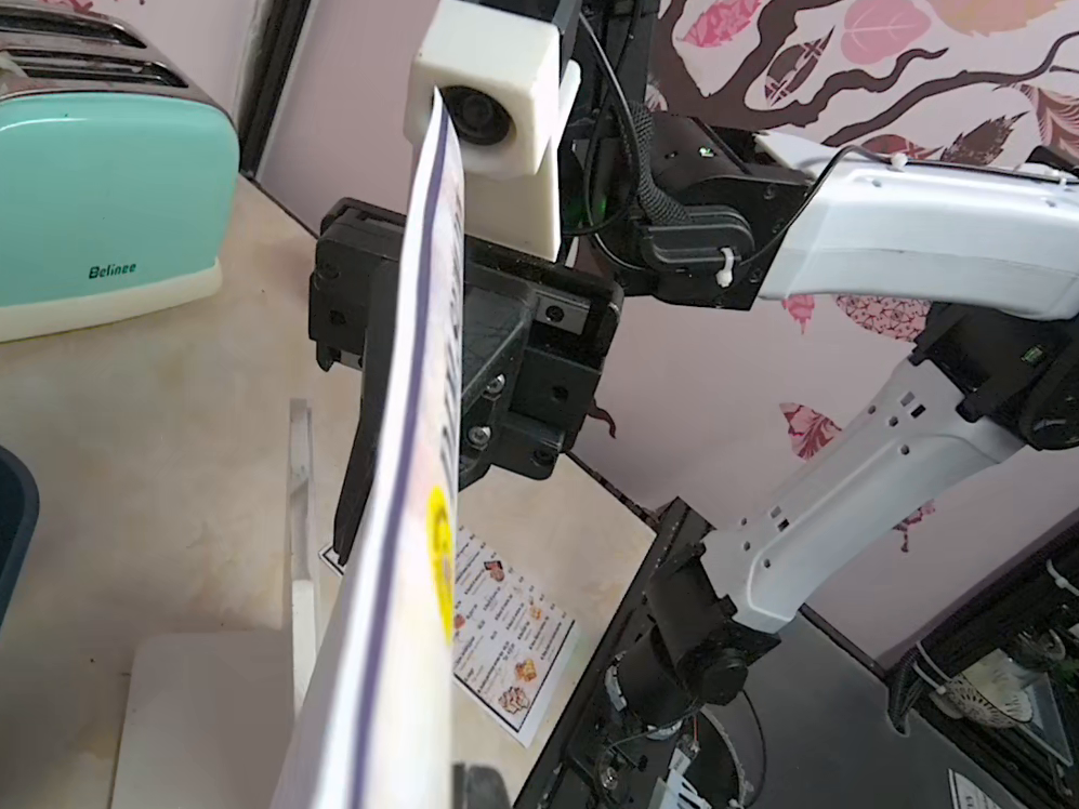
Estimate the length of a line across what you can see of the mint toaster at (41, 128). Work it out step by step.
Physical size ~ 25.5 cm
Edges: (8, 339), (61, 8)
Size in pixels = sqrt((61 - 8)**2 + (339 - 8)**2) = 335 px
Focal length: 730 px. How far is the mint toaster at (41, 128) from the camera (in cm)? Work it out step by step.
Distance from the camera = focal length * physical size / size in pixels = 730 * 25.5 / 335 = 55.6 cm
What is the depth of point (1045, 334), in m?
0.372
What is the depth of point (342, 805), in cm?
6.1
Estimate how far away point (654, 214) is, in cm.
28.5
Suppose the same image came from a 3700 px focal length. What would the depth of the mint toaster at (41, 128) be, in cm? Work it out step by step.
Distance from the camera = focal length * physical size / size in pixels = 3700 * 25.5 / 335 = 281.6 cm
